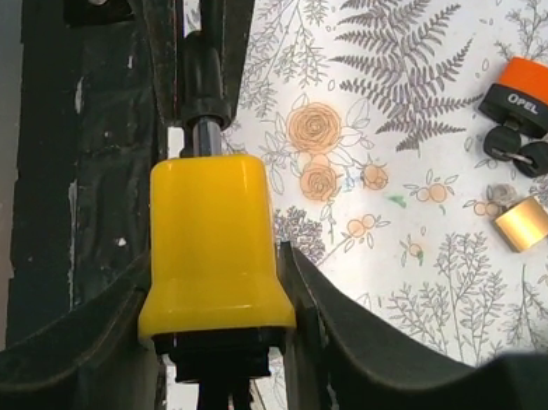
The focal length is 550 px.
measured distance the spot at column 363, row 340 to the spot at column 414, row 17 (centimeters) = 37.6
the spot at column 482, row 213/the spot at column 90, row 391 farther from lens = spot at column 482, row 213
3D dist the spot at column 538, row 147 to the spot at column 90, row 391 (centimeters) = 36.8
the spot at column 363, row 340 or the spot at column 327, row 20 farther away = spot at column 327, row 20
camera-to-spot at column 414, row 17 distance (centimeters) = 41.5
